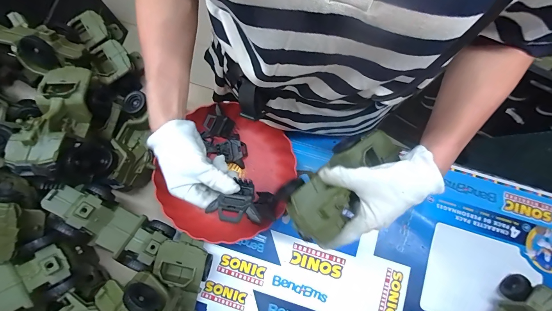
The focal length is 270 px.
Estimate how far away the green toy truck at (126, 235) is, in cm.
43.2
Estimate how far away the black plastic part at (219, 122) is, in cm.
51.1
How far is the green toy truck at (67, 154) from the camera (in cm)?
42.9
